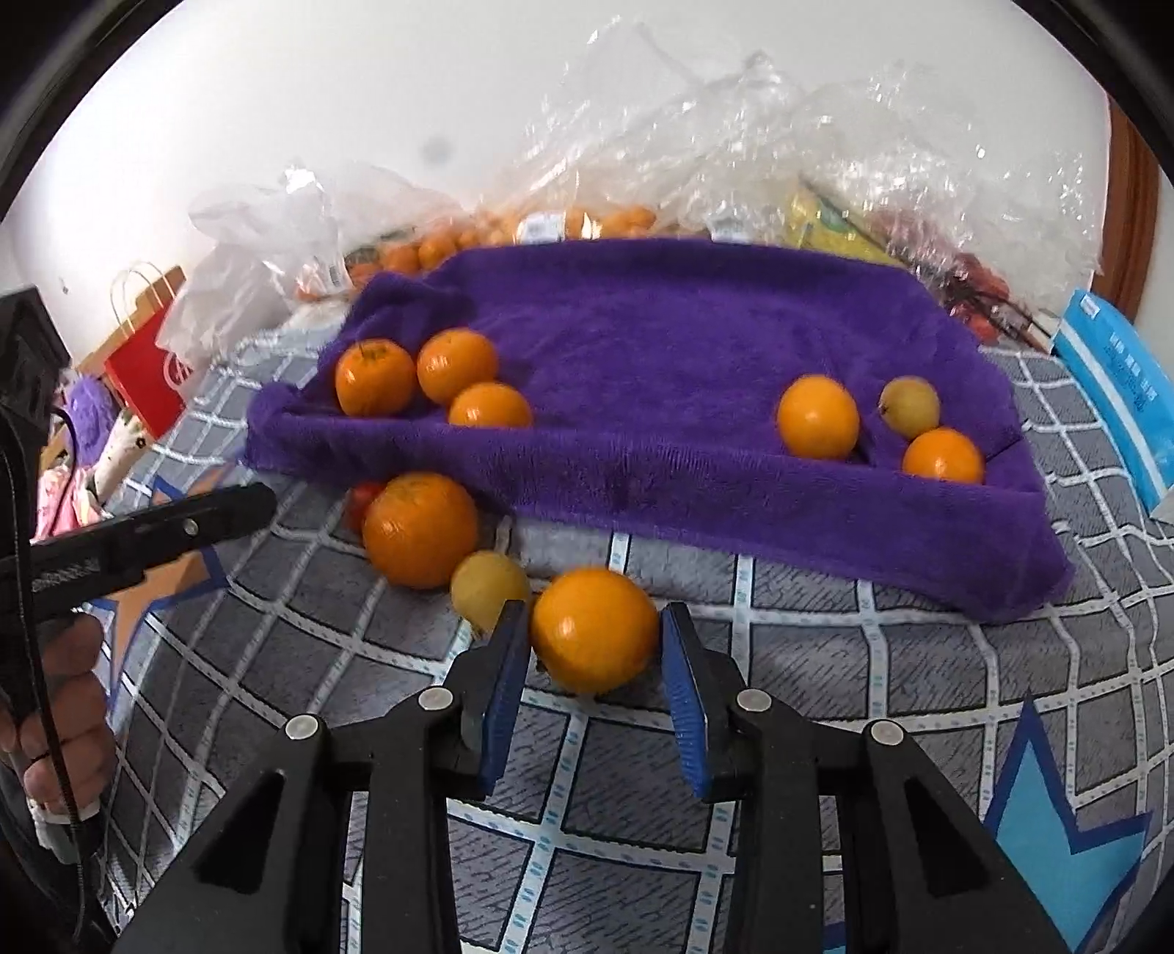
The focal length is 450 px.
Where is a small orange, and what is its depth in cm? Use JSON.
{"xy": [595, 632], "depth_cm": 10.3}
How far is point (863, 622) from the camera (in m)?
0.120
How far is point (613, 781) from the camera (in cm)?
10.2
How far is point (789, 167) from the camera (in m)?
0.256
